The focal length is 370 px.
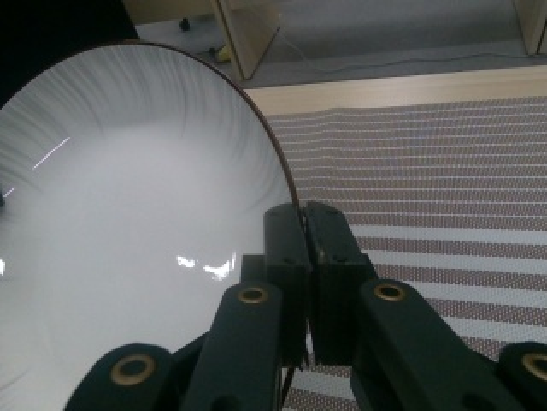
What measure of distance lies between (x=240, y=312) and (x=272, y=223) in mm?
36

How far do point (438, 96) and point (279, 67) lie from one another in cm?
157.3

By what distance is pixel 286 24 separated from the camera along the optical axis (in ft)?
7.023

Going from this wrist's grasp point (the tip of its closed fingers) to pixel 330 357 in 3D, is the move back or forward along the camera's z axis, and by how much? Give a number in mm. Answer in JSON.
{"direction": "back", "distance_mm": 35}

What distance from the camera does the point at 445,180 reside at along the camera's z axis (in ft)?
0.984

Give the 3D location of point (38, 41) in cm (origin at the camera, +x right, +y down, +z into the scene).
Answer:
(-65.8, -45.8, 101.9)

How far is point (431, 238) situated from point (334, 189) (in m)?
0.091

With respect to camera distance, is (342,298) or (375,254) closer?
(342,298)

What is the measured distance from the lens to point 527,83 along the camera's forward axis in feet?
1.160

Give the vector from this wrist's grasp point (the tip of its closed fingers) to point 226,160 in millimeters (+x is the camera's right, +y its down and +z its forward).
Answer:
(-27, -26, 50)

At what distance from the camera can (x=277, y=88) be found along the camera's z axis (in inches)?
18.01

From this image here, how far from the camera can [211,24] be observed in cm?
226.3

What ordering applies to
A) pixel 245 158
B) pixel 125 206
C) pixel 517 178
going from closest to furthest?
1. pixel 245 158
2. pixel 125 206
3. pixel 517 178

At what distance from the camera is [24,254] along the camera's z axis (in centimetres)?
18.4

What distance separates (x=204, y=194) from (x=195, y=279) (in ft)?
0.125

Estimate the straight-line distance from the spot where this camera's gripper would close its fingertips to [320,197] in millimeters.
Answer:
212

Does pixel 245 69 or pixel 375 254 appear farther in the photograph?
pixel 245 69

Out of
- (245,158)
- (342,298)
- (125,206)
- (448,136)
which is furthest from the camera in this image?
(448,136)

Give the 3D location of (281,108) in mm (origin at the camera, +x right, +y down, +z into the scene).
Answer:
(9, -111, 427)

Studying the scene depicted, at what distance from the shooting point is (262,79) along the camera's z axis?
1796 mm

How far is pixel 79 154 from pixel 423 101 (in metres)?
0.320

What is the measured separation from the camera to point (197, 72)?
0.158 meters

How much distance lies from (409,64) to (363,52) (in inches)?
9.74

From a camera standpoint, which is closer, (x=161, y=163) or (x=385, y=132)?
(x=161, y=163)

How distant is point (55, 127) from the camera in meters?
0.177

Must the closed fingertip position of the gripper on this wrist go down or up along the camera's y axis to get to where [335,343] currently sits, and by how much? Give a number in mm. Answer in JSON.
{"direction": "down", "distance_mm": 22}

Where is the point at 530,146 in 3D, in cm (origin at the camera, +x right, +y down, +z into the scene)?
(20.7, -4.8, 30.2)
